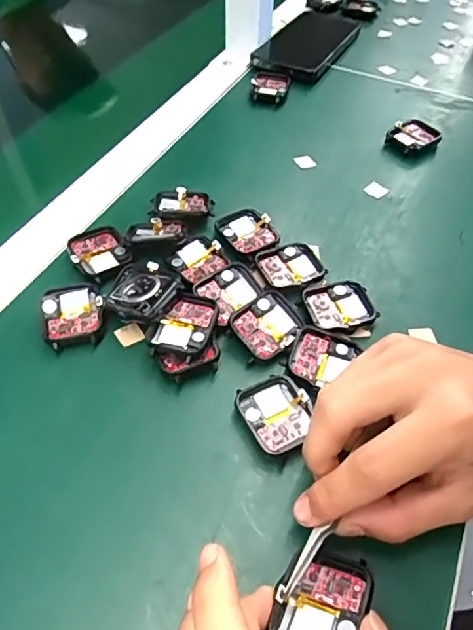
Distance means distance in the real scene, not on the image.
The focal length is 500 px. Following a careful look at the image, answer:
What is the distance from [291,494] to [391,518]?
0.053 meters

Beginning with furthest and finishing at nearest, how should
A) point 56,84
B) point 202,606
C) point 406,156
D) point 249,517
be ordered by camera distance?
point 56,84 > point 406,156 > point 249,517 > point 202,606

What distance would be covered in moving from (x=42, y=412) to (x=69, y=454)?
0.031 meters

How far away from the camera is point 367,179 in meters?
0.423

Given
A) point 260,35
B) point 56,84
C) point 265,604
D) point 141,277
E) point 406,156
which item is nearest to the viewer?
point 265,604

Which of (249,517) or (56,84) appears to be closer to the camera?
(249,517)

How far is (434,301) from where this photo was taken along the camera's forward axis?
34.0 centimetres

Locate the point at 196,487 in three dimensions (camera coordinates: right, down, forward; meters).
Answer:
(-0.021, 0.089, 0.258)

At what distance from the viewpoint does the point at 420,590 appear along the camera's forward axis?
23.4 cm

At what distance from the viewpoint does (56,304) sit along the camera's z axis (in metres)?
0.315

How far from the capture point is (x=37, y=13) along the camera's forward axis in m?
1.115

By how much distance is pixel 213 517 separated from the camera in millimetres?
248

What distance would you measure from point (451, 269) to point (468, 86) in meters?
0.294

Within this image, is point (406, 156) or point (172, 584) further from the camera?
point (406, 156)

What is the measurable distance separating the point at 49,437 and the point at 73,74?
3.941 ft

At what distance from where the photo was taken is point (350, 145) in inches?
17.86

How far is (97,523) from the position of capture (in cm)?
24.7

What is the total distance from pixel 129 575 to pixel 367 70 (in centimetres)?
54.5

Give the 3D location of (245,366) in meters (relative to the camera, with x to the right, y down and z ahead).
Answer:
(0.005, 0.031, 0.299)

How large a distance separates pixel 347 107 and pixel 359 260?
21.2 cm

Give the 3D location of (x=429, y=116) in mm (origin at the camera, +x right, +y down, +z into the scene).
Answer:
(191, -196, 493)

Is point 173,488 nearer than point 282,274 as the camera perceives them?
Yes

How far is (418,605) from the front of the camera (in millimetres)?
231
